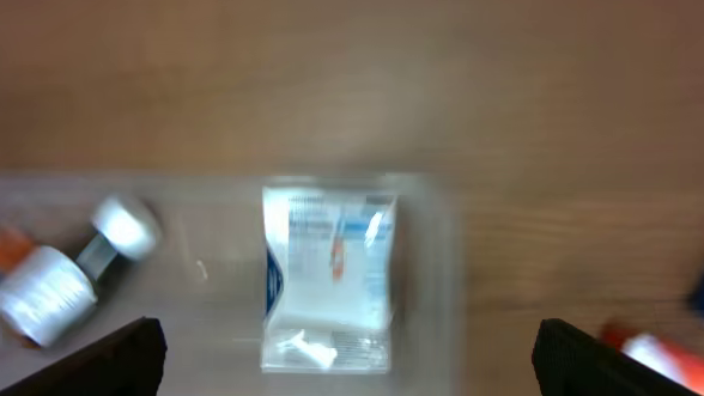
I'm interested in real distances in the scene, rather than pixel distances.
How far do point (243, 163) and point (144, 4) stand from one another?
12.3cm

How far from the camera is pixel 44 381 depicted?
0.062 metres

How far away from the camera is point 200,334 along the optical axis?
271 mm

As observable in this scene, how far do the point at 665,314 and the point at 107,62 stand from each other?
0.421 metres

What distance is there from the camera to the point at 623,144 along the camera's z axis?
0.265 meters

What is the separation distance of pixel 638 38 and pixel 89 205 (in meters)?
0.387

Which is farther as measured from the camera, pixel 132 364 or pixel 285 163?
pixel 285 163

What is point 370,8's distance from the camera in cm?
25.5

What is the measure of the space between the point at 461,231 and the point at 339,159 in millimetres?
97

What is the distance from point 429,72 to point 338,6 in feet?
0.243

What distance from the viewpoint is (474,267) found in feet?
0.887

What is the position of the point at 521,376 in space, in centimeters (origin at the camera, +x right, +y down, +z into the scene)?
(12.1, 12.7, 27.8)

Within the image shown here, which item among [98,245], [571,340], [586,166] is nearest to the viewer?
[571,340]

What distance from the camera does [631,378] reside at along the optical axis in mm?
64

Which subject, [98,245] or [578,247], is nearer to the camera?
[98,245]

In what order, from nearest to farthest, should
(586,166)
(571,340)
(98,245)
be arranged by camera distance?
(571,340)
(98,245)
(586,166)

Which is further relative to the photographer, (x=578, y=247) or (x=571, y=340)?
(x=578, y=247)

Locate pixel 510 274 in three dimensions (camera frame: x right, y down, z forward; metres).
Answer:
(0.110, 0.053, 0.271)

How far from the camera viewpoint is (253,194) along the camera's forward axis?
264mm

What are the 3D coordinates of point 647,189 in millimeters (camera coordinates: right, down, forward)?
(202, -6, 267)

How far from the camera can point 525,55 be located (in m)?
0.259

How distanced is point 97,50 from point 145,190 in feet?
0.322

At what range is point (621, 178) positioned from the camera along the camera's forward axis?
267 millimetres
